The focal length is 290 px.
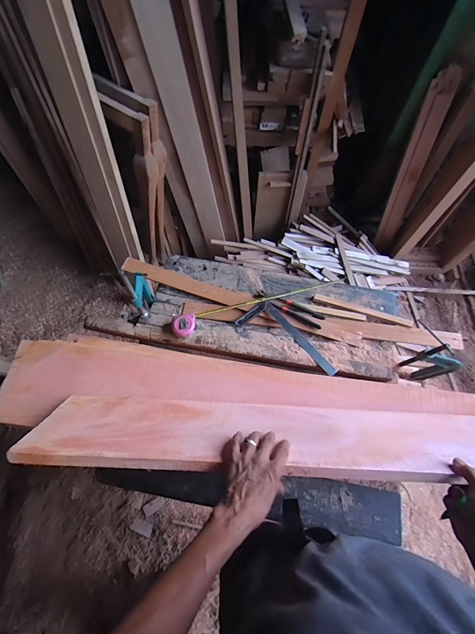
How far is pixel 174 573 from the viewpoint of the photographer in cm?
36.6

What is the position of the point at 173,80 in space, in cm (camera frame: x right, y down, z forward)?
(-21.3, -79.0, 97.5)

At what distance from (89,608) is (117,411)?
1.099m

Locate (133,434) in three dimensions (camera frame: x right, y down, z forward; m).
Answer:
(-0.195, 0.219, 0.547)

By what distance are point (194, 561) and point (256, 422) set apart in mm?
271

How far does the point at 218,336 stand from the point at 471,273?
76.04 inches

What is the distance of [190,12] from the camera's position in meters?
0.826

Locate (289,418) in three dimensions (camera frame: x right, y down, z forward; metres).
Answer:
(0.112, 0.218, 0.627)

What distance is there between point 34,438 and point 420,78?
170.5 cm

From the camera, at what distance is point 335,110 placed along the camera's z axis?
1242mm

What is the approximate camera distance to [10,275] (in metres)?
1.663

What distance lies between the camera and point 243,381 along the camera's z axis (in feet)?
2.354

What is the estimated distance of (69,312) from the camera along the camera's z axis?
1.633 m

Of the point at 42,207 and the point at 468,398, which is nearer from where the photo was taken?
the point at 468,398

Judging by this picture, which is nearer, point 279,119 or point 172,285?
point 172,285

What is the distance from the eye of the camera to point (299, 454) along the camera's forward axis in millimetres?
524

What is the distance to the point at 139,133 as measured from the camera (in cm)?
102.5

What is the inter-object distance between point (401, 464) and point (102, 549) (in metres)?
1.306

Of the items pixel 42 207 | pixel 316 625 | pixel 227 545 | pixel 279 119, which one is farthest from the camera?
pixel 42 207

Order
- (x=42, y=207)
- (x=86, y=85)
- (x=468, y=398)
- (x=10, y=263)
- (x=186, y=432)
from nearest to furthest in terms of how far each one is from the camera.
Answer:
1. (x=186, y=432)
2. (x=468, y=398)
3. (x=86, y=85)
4. (x=42, y=207)
5. (x=10, y=263)

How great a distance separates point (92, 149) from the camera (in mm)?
1017

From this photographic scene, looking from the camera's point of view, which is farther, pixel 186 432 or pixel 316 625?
pixel 186 432

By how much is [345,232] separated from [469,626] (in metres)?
1.919
